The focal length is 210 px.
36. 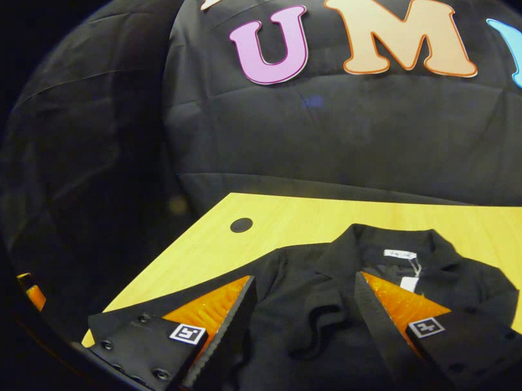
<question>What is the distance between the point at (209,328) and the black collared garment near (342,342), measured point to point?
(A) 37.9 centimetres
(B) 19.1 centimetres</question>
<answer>B</answer>
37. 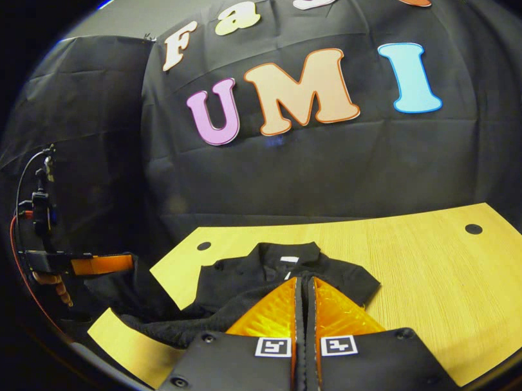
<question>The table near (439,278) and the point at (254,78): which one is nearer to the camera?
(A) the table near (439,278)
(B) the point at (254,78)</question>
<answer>A</answer>
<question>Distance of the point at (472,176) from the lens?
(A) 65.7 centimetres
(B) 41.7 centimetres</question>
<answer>B</answer>
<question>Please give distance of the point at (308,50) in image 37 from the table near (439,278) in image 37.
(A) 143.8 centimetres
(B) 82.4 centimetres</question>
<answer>B</answer>
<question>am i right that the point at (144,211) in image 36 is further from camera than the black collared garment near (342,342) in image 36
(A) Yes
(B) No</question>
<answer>A</answer>
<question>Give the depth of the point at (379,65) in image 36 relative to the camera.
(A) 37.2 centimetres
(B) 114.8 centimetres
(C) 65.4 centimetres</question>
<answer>A</answer>
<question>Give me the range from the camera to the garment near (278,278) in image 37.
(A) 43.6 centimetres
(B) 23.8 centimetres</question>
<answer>A</answer>
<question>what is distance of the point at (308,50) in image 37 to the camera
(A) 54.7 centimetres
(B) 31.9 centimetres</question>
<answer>A</answer>
